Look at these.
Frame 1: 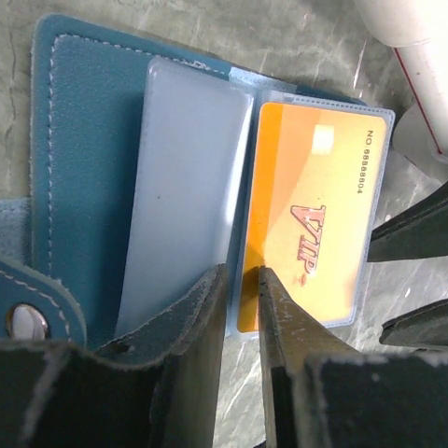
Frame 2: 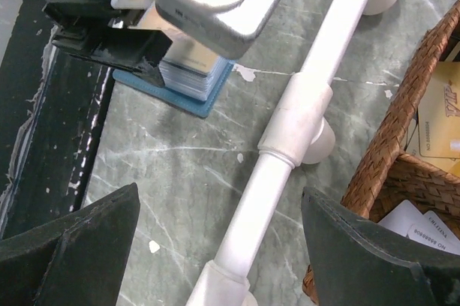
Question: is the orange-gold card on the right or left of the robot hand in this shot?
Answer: right

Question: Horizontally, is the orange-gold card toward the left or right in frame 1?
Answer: right

